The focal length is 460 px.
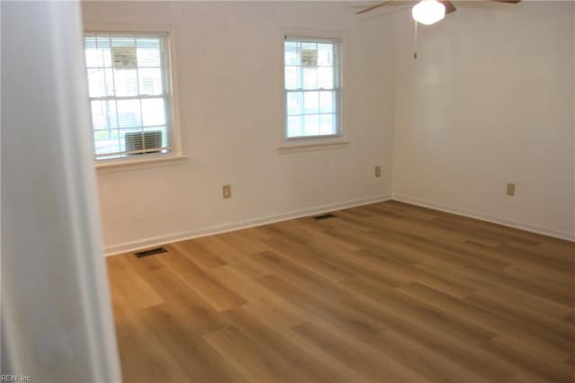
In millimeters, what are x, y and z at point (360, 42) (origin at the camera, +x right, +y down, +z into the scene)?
(821, -1668, 5148)

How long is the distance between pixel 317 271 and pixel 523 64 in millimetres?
2751

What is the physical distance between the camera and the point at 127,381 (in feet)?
7.18

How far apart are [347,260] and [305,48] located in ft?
7.73

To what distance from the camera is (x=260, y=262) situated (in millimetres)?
3750

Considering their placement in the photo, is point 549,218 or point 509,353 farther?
point 549,218

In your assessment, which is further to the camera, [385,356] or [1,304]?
[385,356]

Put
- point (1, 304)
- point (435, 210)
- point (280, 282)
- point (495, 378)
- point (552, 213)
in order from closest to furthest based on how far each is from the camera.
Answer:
point (1, 304) < point (495, 378) < point (280, 282) < point (552, 213) < point (435, 210)

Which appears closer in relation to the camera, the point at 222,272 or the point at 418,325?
the point at 418,325

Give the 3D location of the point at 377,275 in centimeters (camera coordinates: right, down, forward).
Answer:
(68, 63, 344)

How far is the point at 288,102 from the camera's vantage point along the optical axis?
4.85 m

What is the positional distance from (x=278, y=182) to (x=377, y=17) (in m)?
2.20

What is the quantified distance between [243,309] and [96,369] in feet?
8.13

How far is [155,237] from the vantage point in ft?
13.9

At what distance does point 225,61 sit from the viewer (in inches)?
169

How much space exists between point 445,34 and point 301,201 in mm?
2347

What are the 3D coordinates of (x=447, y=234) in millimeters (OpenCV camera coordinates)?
(1534, 408, 4391)

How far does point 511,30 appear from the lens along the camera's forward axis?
431cm

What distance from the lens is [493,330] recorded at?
8.55ft

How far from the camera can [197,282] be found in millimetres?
3354

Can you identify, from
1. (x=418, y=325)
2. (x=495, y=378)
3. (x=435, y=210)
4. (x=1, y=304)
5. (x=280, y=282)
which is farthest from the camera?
(x=435, y=210)

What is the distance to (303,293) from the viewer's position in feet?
10.4

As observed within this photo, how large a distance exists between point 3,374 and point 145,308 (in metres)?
2.63
